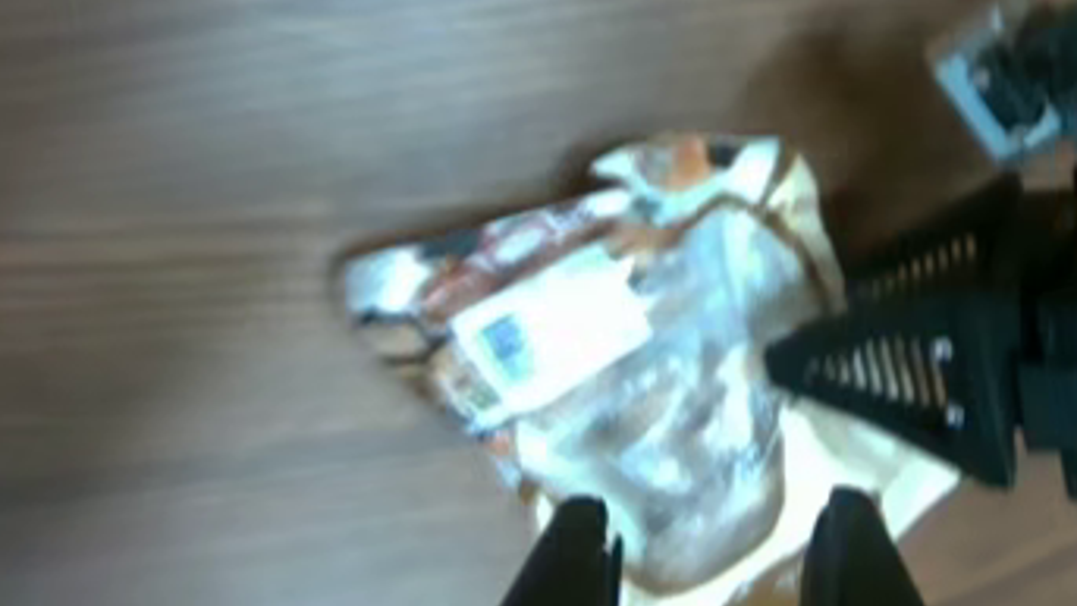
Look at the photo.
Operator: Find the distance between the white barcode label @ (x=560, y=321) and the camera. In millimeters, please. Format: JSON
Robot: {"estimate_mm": 298}
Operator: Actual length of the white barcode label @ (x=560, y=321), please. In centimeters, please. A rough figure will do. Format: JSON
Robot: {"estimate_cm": 5}
